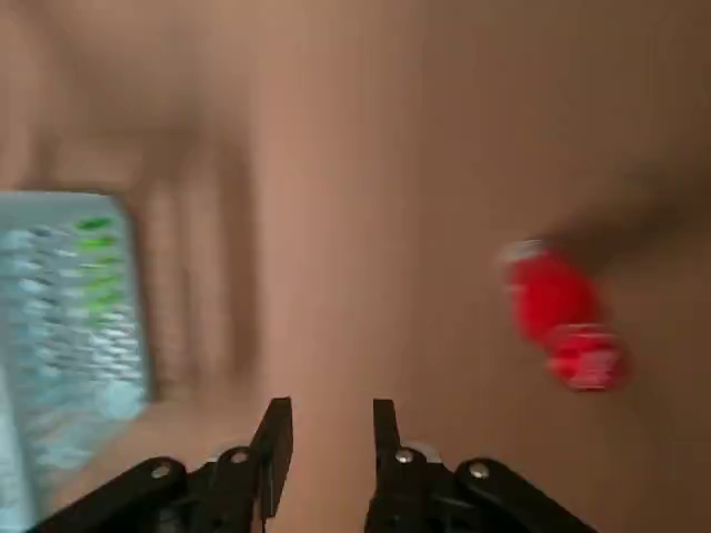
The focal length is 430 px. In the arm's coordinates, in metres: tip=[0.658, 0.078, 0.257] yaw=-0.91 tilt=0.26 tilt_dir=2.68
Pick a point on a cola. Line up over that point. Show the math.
Cola: at (561, 322)
Spot straight below the gripper: (413, 267)
Gap right in the picture ≈ 0.098 m
Gap up in the picture ≈ 0.004 m
Picture right, in the arm's axes = (cos(yaw), sin(yaw)) = (cos(-0.91), sin(-0.91)) = (0.614, -0.790)
Picture up, in the arm's axes = (-sin(yaw), cos(yaw)) = (0.790, 0.614)
Move = gap right × picture right + gap up × picture up = 0.098 × (0.614, -0.790) + 0.004 × (0.790, 0.614) = (0.063, -0.075) m
Target = tip + move = (0.658, 0.078) + (0.063, -0.075) = (0.721, 0.003) m
Distance to move = √(0.063² + (-0.075)²) = 0.098 m
Lined up to begin with (within 0.02 m)? 0.098 ≥ 0.02, so no
